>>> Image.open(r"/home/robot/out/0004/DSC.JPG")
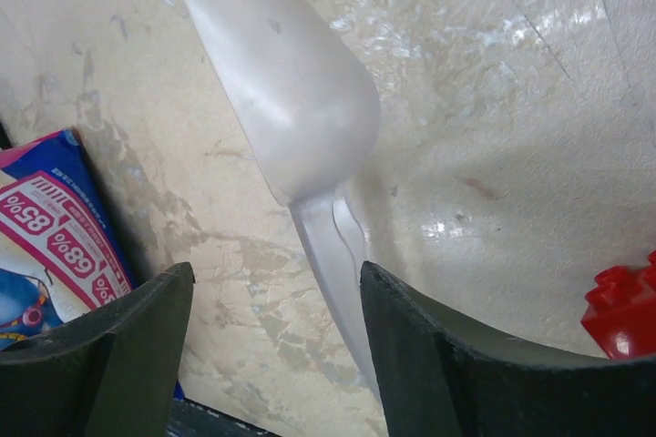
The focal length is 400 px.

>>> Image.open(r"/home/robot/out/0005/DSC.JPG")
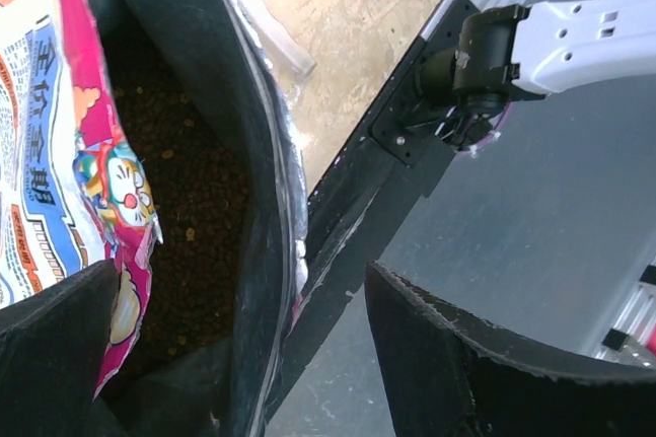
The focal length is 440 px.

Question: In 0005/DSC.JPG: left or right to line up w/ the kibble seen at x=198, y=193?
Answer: left

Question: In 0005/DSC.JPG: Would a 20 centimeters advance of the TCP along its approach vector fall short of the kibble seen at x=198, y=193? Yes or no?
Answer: no

